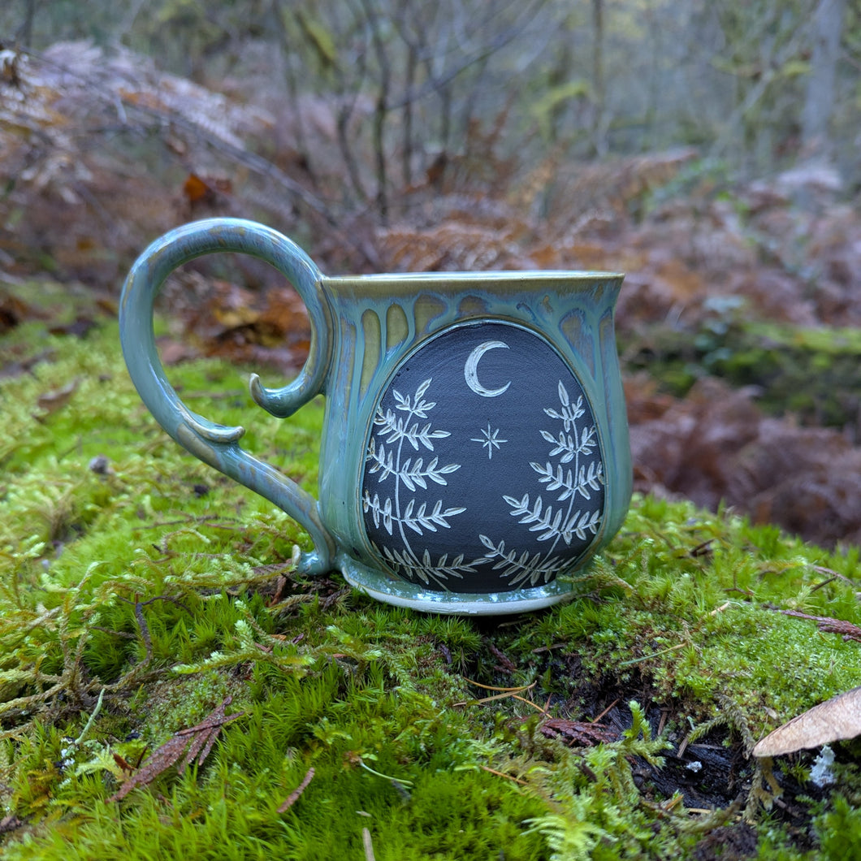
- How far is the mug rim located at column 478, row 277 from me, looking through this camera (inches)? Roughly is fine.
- Around 12 inches.
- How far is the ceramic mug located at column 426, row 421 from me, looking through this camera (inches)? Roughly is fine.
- Around 11 inches.
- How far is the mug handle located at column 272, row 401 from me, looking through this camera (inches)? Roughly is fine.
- Around 12 inches.
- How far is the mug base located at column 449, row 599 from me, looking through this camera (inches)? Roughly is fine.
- Around 12 inches.
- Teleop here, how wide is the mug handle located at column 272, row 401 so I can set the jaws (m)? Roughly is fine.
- Around 0.06 metres.
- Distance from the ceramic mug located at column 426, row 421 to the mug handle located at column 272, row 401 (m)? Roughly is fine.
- Around 0.05 metres.
